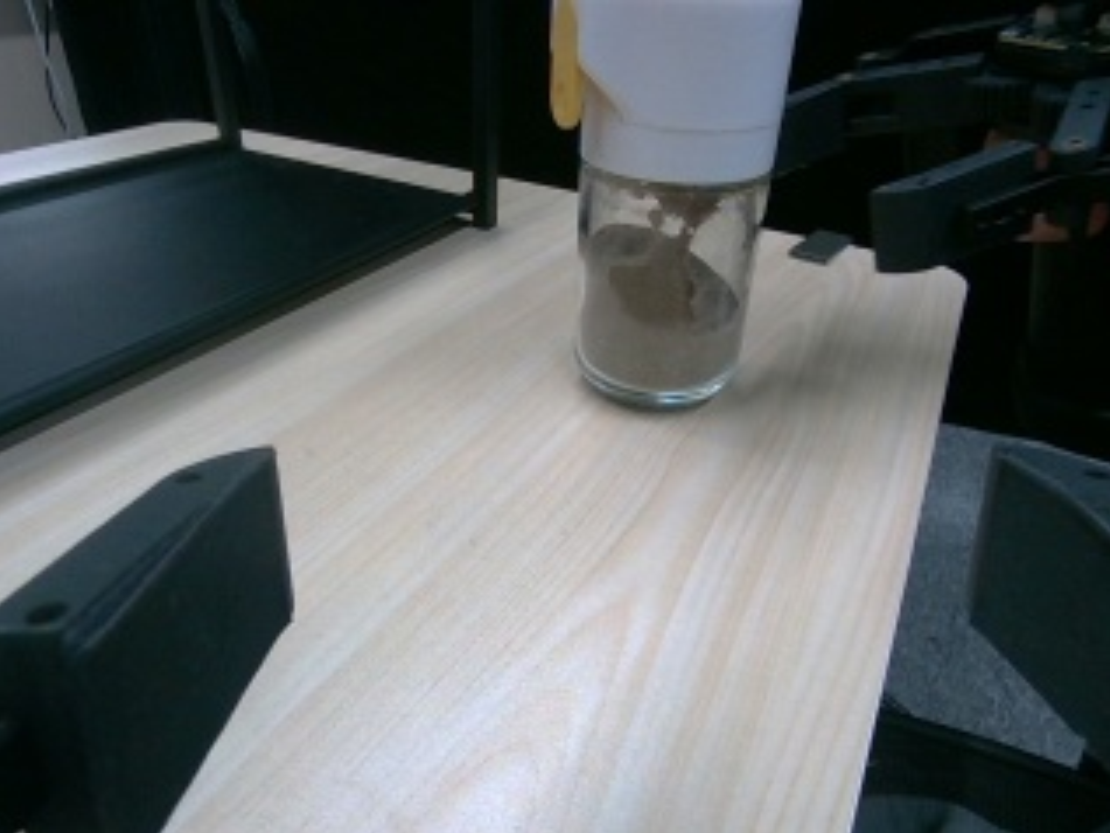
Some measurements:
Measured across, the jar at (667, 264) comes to 48 mm.
